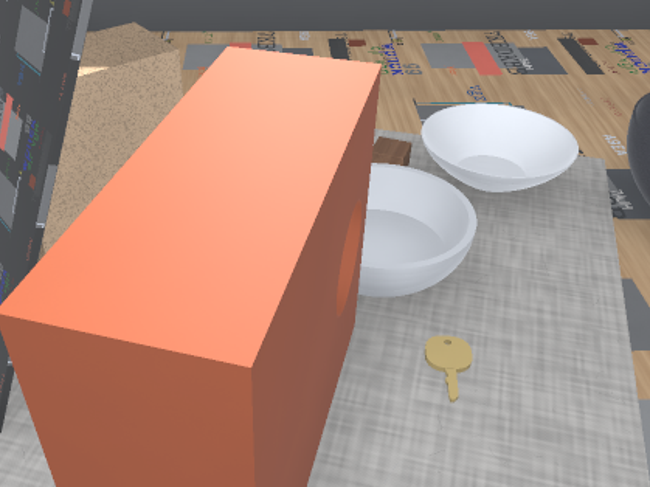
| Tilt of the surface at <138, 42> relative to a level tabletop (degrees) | 0° |
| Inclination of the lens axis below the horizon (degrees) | 37° |
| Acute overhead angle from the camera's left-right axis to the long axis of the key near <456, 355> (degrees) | 86° |
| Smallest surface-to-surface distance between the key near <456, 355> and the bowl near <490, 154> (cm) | 13.1 centimetres |
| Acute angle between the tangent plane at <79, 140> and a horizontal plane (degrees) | 90° |
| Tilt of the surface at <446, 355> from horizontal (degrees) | 0° |
